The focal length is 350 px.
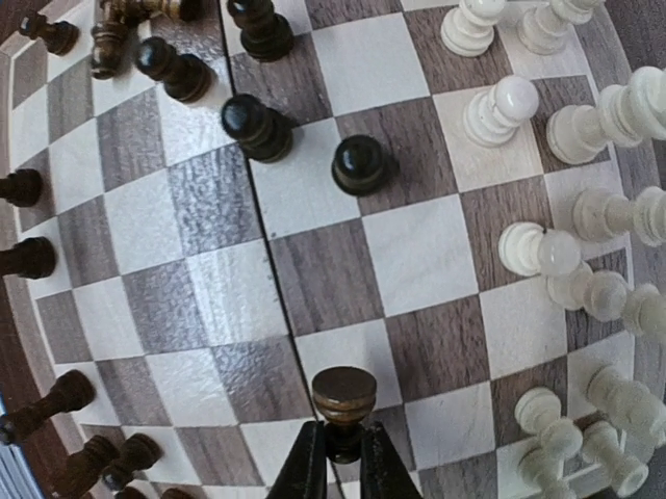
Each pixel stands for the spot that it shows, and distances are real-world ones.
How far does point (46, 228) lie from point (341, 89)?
0.13 m

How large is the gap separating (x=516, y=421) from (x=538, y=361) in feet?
0.08

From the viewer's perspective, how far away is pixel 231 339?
10.8 centimetres

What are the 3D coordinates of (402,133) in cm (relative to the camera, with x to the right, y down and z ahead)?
(1.9, -3.3, 9.8)

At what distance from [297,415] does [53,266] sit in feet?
0.38

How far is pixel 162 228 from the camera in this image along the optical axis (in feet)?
0.35

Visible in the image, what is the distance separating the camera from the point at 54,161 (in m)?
0.11

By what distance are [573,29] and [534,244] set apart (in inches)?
3.32

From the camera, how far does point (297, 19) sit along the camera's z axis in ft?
0.32

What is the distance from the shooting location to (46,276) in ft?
0.37

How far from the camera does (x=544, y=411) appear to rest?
92mm

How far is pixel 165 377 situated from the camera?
4.42 inches

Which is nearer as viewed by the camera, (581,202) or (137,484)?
(581,202)

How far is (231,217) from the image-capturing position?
104mm

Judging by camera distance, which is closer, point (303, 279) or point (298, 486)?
point (298, 486)

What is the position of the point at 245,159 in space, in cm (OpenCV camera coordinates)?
(-2.8, -2.6, 10.2)

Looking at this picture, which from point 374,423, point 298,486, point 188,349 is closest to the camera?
point 298,486

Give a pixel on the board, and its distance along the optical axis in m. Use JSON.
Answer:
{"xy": [416, 250], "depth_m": 0.101}
